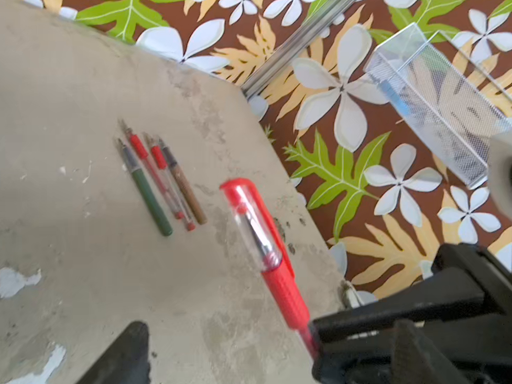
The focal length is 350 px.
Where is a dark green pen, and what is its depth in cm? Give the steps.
Location: (132, 163)
Edges: (119, 139), (169, 235)
Size in the image = sqrt((169 - 119)^2 + (235 - 139)^2) = 108 px
True size: about 12.6 cm
Distance = focal length * true size / size in the image = 350 * 12.6 / 108 = 40.8 cm
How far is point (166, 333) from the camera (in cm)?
32.6
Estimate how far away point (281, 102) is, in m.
0.881
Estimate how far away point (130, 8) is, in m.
0.563
